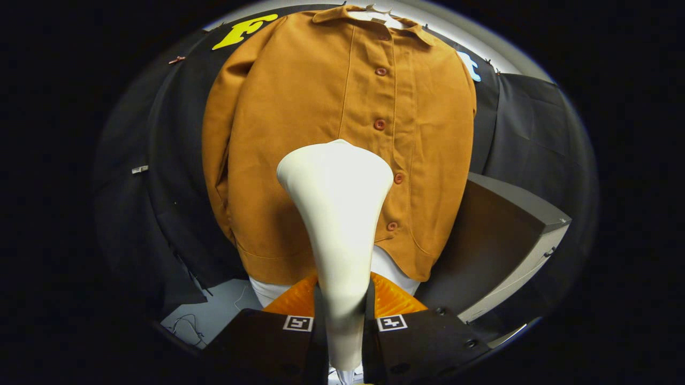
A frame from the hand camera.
### Along the viewing direction, how far away is the garment steamer seen at column 337, row 214, in centimeters? Round it. Number only.
11

### Along the viewing direction, how far away is the spot at pixel column 413, row 79, in centimeters? Round it. Number only.
17

### Along the viewing direction, how far away is the jacket seen at column 321, row 134, in centimeters? Round it. Number only.
19

### Along the viewing direction, how far away is the spot at pixel column 263, row 169, in centimeters? Round it. Number only.
18

### Along the viewing direction, how far away is the spot at pixel column 235, row 176, in centimeters? Round it. Number only.
18

